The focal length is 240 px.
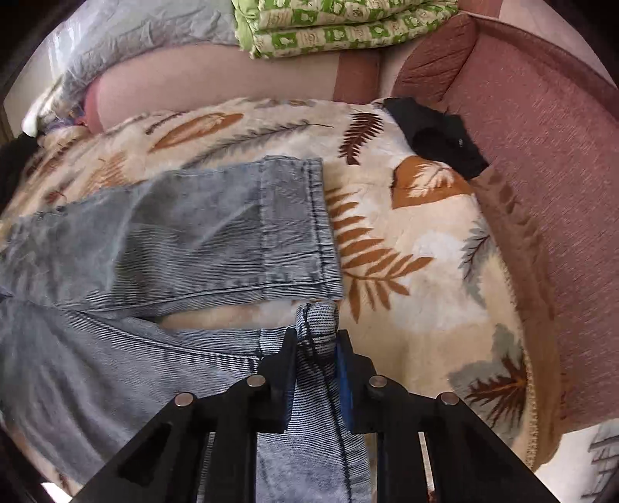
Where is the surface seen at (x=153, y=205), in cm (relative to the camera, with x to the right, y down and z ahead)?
(-15.8, -6.7, 19.3)

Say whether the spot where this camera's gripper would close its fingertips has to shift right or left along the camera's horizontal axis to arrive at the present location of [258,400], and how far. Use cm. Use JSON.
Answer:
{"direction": "left", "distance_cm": 1.9}

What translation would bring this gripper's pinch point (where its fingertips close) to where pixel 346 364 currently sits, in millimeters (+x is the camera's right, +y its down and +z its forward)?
(13, 1, -39)

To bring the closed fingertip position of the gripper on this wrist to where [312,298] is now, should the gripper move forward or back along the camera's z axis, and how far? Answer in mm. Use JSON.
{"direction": "forward", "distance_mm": 45}

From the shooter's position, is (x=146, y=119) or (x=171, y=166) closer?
(x=171, y=166)

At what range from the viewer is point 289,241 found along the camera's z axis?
0.192m

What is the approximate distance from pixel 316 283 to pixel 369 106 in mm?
415

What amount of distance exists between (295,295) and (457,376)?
5.69 inches

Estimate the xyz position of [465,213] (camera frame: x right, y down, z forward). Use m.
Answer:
(0.178, -0.068, 0.228)

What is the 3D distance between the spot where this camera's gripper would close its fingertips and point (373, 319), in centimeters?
6.2

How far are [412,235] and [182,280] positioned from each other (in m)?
0.211

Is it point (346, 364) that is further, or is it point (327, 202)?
point (327, 202)

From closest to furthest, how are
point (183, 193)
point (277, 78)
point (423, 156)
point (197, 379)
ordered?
point (197, 379) → point (183, 193) → point (423, 156) → point (277, 78)

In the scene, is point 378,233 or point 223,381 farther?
point 378,233

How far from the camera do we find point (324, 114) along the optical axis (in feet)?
1.113

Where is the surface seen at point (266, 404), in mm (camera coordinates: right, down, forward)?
(-15, 45, 71)

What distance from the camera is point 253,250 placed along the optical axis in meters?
0.188

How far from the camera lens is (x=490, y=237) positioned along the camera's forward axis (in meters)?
0.220

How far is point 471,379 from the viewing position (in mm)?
147

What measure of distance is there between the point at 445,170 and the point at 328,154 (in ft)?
0.532

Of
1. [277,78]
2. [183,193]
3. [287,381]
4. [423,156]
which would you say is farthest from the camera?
[277,78]

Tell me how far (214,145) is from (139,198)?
0.428 ft

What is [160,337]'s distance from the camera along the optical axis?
14.5 centimetres

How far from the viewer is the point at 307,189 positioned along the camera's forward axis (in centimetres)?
21.9

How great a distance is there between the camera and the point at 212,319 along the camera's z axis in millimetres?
164

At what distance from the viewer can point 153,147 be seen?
271mm

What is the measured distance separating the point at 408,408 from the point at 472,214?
25.4 centimetres
